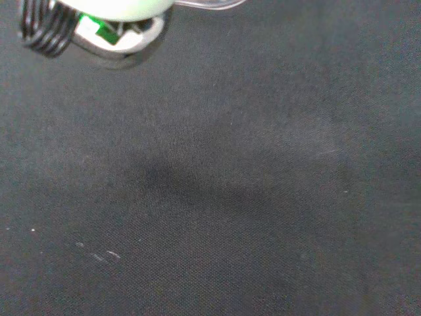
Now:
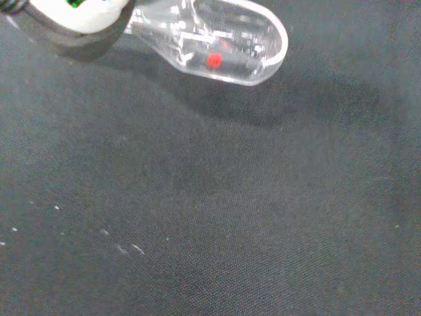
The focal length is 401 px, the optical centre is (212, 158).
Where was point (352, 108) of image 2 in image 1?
[292, 95]
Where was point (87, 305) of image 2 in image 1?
[72, 312]
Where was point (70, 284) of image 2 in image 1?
[54, 296]
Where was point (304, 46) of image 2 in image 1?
[242, 48]
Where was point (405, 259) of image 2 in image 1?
[356, 219]
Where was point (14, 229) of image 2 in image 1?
out of view
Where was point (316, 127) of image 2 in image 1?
[261, 117]
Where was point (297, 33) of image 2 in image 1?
[233, 38]
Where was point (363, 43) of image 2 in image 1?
[294, 37]
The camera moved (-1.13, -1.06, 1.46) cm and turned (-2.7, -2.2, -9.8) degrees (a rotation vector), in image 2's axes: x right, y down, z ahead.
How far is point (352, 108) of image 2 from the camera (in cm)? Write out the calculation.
In image 1: (292, 95)
Lens distortion: small
With the camera's turn undone = (292, 95) rotated by (2.7, 2.2, 9.8) degrees = (320, 91)
Shift in x = 320 − 352 = -32 px
Pixels from centre = 320 − 212 = 108 px
Depth = (focal length × move right − pixels from centre × move ahead) / shift = (401 × (-1.13) − 108 × 1.46) / (-32) = (-453.13 − 157.68) / (-32) = -610.81 / (-32) = 19.1 cm
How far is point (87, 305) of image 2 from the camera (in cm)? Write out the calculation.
In image 1: (72, 312)
Lens distortion: small
With the camera's turn undone = (72, 312) rotated by (2.7, 2.2, 9.8) degrees = (69, 265)
Shift in y = 265 − 305 = -40 px
Pixels from centre = 265 − 158 = 107 px
Depth = (focal length × move down − pixels from centre × move ahead) / shift = (401 × (-1.06) − 107 × 1.46) / (-40) = (-425.06 − 156.22) / (-40) = -581.28 / (-40) = 14.5 cm
